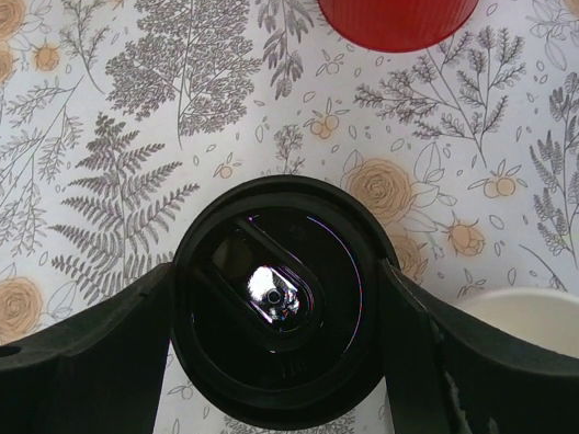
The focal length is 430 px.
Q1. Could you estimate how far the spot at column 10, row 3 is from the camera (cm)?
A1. 31.5 centimetres

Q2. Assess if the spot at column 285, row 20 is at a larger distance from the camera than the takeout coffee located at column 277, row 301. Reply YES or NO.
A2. YES

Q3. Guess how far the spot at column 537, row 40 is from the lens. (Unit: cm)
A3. 26.2 centimetres

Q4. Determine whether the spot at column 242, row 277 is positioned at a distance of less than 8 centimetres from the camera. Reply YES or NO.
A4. NO

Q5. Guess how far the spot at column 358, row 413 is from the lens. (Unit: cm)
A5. 23.1 centimetres

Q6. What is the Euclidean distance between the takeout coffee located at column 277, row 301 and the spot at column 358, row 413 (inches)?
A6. 4.7 inches

